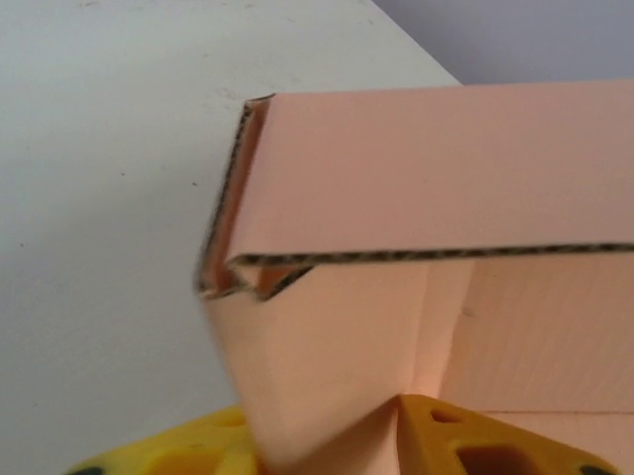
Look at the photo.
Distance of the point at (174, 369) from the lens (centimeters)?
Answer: 20.9 cm.
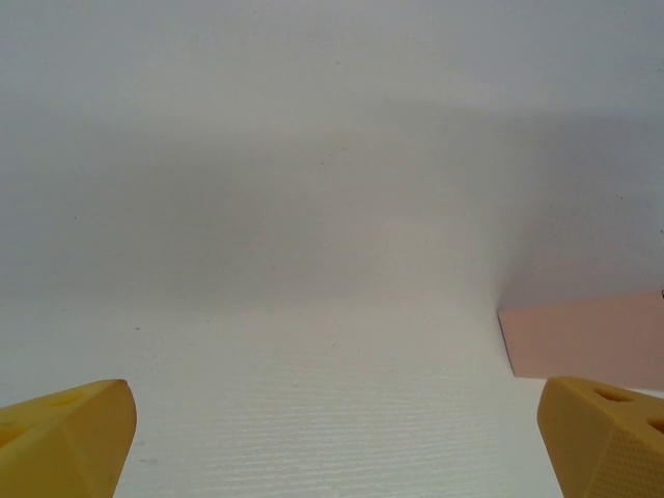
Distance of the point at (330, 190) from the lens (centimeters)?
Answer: 25.2 cm.
